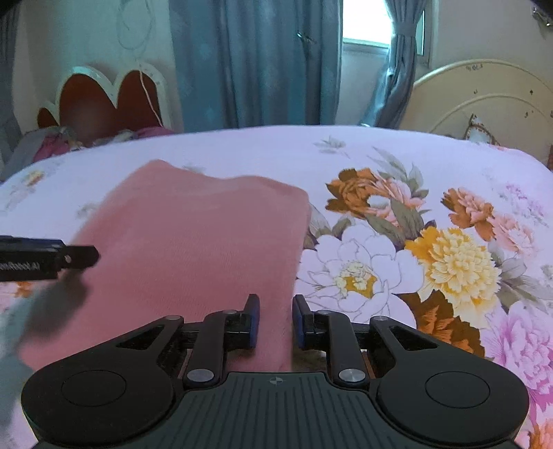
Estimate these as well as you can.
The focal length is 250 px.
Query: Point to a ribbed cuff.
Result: I can't spot any ribbed cuff.
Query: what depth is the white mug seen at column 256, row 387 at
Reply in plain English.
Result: I can't find the white mug in this picture.
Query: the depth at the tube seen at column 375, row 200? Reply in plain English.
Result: I don't see the tube anywhere in the frame.
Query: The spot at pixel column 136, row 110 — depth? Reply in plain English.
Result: It's roughly 1.281 m from the lens.
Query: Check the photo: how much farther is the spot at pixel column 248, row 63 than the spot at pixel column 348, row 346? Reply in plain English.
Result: by 0.991 m
